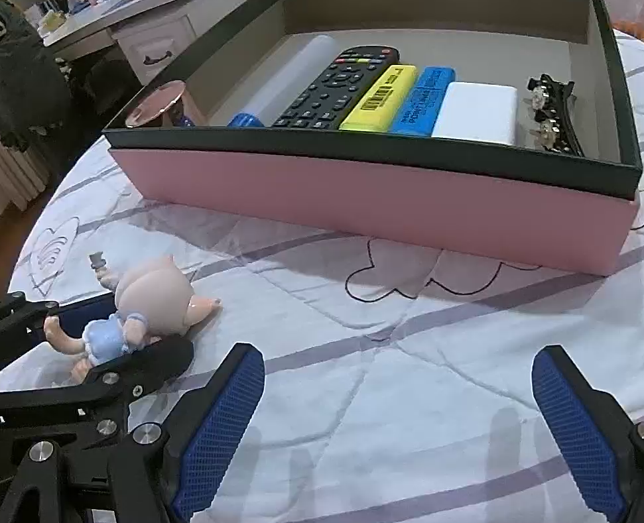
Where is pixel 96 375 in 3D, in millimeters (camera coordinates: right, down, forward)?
(-90, 44, 139)

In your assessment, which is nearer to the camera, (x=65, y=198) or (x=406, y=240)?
(x=406, y=240)

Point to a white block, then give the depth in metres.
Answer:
(475,110), 0.180 metres

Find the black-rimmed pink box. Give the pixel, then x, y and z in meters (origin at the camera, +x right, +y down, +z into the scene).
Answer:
(375,193), at (0.021, -0.027, 0.163)

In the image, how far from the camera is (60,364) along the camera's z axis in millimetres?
200

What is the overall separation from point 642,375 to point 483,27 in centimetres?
28.3

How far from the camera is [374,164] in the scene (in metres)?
0.149

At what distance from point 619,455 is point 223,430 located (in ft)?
0.283

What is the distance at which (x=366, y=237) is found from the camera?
0.188 meters

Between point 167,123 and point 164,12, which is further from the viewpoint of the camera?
point 164,12

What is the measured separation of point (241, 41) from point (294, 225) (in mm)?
201

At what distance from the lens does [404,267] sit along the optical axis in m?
0.173

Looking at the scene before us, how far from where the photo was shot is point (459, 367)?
0.459 ft

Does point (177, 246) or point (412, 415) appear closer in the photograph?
point (412, 415)

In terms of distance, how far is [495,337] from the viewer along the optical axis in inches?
5.58

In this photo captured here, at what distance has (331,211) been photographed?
0.606 ft

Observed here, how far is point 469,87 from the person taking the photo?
0.628 feet

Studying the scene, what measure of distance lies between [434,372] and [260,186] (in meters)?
0.116

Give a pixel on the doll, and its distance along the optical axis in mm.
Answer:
(139, 313), 171 mm

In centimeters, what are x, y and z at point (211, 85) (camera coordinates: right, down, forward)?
(-9.1, -13.5, 29.2)

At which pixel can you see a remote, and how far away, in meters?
[336, 88], 0.238 meters
